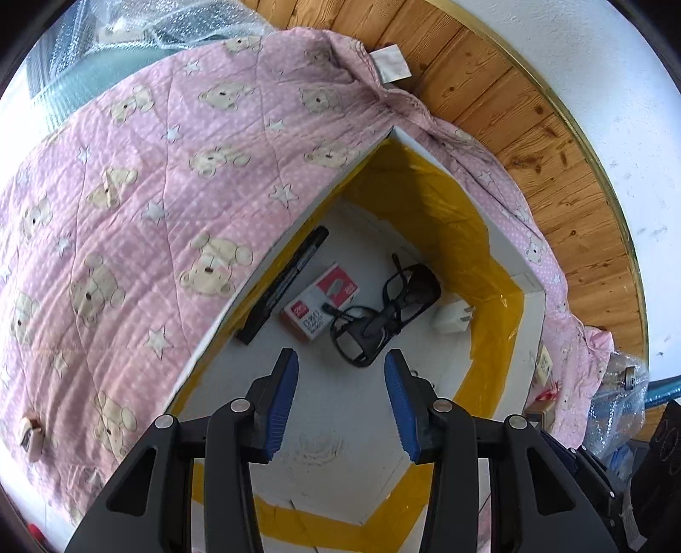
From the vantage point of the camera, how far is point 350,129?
319mm

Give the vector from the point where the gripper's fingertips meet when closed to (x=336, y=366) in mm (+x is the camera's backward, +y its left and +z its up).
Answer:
(-108, 4, -40)

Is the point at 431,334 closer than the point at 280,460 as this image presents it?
No

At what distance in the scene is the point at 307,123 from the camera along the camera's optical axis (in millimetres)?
293

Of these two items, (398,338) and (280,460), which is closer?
(280,460)

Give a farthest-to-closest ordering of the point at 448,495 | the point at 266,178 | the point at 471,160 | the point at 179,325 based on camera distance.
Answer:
the point at 471,160 > the point at 266,178 > the point at 179,325 > the point at 448,495

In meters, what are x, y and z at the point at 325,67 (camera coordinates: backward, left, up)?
(-0.309, 0.024, 0.354)

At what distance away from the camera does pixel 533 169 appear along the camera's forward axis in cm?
32.1

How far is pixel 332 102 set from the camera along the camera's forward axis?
0.315 metres

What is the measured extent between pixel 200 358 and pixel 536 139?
0.493 meters

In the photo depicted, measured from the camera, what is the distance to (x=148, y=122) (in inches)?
7.84

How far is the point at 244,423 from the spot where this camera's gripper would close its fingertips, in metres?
0.068

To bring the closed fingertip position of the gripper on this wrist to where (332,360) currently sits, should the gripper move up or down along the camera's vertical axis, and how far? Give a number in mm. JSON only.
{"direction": "down", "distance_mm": 34}

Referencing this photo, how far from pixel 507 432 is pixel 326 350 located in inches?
7.48

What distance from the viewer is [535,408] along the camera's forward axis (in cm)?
32.4

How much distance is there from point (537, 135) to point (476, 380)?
38.1 centimetres

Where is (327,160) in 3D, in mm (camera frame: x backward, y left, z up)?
(-283, 15, 150)

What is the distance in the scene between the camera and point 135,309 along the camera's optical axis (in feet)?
0.591

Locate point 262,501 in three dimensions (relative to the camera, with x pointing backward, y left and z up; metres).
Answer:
(-0.162, 0.068, -0.185)

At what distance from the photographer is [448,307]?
0.277m

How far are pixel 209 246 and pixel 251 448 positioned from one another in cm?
19.9

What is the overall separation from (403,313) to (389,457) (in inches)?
6.33

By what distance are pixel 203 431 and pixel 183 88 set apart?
1.200 feet

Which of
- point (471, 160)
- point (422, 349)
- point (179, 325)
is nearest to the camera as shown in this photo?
point (179, 325)

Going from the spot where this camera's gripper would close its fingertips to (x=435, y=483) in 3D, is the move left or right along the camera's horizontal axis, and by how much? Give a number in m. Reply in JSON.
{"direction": "right", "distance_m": 0.025}

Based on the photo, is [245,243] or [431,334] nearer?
[245,243]

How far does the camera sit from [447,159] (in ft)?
1.186
